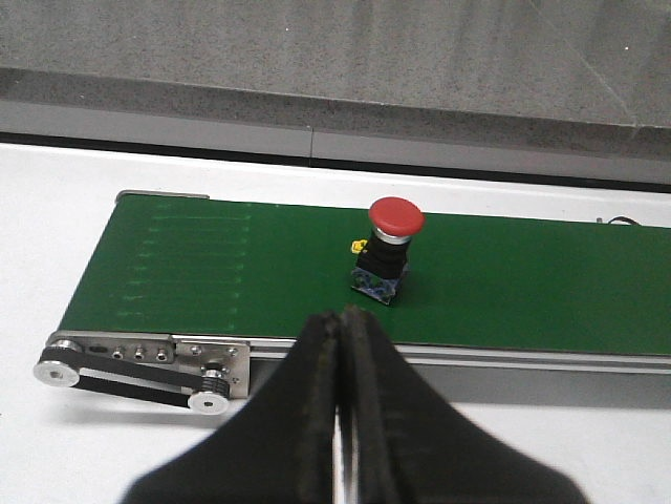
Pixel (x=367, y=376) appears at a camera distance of 8.7 cm.
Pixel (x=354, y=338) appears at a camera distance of 10.2 cm.
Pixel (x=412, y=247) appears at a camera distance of 43.8 cm.
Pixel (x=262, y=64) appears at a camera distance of 62.3 cm.
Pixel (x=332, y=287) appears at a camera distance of 39.6 cm.
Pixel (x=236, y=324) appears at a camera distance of 36.2 cm.
